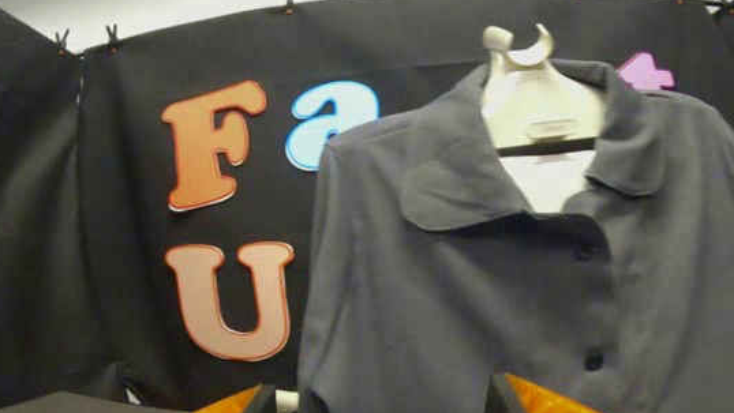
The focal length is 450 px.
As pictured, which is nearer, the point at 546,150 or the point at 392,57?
the point at 546,150

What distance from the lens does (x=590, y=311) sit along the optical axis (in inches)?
11.68

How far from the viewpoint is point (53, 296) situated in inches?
35.39

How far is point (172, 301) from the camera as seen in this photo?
989mm

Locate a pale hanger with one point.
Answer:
[534, 101]

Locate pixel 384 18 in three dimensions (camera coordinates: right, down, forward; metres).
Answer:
(0.045, -0.583, 1.110)

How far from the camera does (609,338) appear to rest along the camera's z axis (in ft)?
0.94

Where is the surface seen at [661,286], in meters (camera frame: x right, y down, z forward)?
(0.239, 0.075, 0.302)

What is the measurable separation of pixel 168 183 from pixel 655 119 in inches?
39.93

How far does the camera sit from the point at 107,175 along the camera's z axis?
3.382ft

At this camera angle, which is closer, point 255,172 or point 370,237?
point 370,237

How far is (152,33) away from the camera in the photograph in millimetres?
1139

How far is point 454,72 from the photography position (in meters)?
1.04

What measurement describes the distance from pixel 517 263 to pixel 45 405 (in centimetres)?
74.6

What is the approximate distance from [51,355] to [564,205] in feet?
3.79

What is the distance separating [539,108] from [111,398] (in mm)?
1222

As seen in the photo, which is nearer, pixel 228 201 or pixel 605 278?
pixel 605 278

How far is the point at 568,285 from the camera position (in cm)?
30.6

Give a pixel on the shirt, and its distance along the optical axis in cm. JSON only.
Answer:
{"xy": [540, 299], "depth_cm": 30.9}
